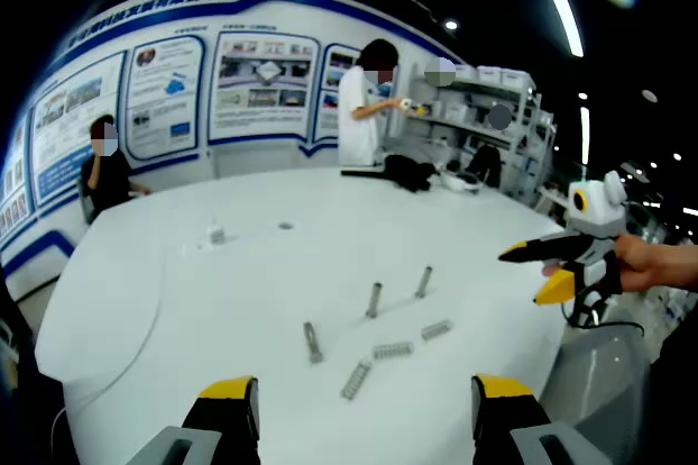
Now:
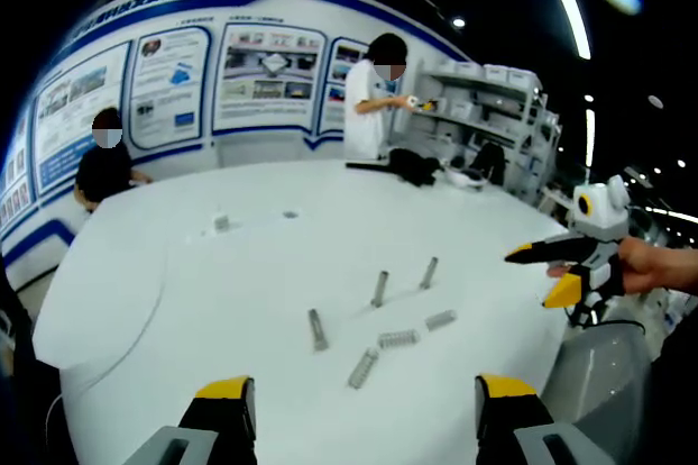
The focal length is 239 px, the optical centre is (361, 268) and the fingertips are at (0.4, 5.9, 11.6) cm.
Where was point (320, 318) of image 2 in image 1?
[315, 331]
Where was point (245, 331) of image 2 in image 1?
[242, 344]
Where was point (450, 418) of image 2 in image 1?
[448, 422]
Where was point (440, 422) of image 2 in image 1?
[438, 426]
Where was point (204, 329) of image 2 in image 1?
[203, 341]
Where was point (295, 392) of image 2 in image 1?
[292, 403]
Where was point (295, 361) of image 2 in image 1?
[292, 372]
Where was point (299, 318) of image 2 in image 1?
[295, 331]
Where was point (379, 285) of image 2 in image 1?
[373, 297]
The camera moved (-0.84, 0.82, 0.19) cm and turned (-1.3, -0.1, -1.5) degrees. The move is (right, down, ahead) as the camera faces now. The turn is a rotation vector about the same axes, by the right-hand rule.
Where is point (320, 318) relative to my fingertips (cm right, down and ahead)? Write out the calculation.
Match in image 1: (315, 331)
Lens distortion: small
Without the rotation = (315, 331) rotated by (1.3, 0.1, 1.5) degrees = (314, 324)
Shift in x = 314 - 320 = -6 px, too small to triangulate
Depth ≈ 30.6 cm
Right of the camera ≈ -5.3 cm
Down from the camera ≈ 6.6 cm
From the fingertips = (right, down, depth) - fingertips = (-5.3, 6.6, 30.6) - (0.4, 5.9, 11.6) = (-5.7, 0.7, 19.0) cm
If I closed now, would that point be between the fingertips? no
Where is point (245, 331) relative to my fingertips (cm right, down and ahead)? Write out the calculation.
Match in image 1: (242, 344)
Lens distortion: too large to triangulate
Depth ≈ 26.3 cm
Right of the camera ≈ -14.3 cm
Down from the camera ≈ 7.8 cm
From the fingertips = (right, down, depth) - fingertips = (-14.3, 7.8, 26.3) - (0.4, 5.9, 11.6) = (-14.7, 1.9, 14.7) cm
If I closed now, would that point be between the fingertips? no
